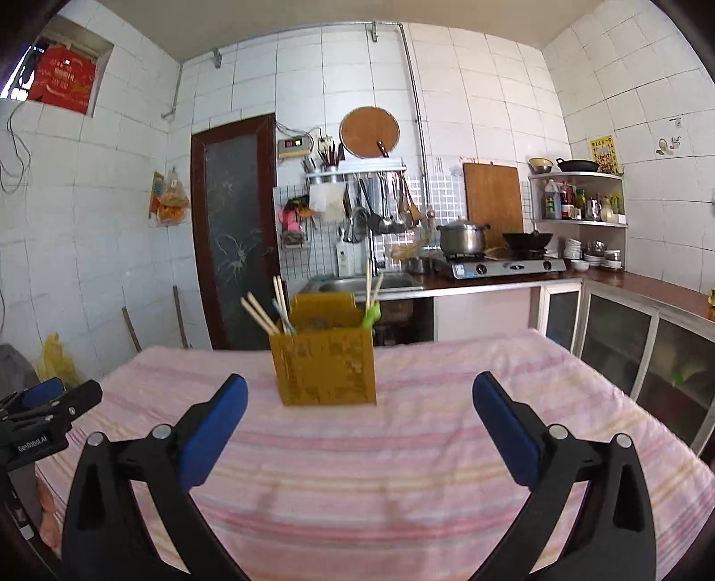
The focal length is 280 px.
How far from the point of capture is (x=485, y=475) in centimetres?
23.1

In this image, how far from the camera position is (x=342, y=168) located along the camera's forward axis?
1521mm

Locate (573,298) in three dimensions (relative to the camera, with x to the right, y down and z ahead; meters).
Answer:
(1.179, 0.029, 1.179)

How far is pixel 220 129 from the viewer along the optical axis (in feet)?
4.92

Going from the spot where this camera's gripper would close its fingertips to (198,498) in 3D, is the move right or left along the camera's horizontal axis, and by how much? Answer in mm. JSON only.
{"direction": "left", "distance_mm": 184}

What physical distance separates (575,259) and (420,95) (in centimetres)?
153.7

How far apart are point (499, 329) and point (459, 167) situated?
1.05 metres

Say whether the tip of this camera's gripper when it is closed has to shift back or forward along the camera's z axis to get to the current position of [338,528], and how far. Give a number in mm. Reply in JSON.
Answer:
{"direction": "forward", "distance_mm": 62}

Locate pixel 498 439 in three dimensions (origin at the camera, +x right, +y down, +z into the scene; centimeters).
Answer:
(4.9, 5.1, 7.8)

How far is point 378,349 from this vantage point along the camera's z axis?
0.59 m

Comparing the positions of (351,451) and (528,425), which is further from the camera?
(351,451)

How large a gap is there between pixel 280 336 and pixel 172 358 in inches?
16.19

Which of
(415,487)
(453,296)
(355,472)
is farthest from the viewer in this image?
(453,296)

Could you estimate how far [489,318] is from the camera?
1238mm

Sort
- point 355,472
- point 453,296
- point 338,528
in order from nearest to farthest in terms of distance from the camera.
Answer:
point 338,528 → point 355,472 → point 453,296

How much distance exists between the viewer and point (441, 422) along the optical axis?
33.8 centimetres

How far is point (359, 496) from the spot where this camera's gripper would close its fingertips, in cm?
20.5

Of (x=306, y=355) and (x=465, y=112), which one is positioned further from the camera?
(x=465, y=112)

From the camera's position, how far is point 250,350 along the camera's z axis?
186.1cm

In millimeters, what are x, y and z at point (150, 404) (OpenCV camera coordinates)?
(-387, 207, 372)

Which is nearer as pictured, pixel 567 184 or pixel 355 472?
pixel 355 472

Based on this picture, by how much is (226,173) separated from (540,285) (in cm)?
200.6

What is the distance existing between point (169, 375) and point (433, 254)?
4.838 feet

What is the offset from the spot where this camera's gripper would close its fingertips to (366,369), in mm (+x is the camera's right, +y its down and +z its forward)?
(11, 77, 270)

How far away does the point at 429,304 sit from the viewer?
1203mm

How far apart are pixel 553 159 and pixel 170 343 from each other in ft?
10.40

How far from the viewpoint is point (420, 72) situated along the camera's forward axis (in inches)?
56.17
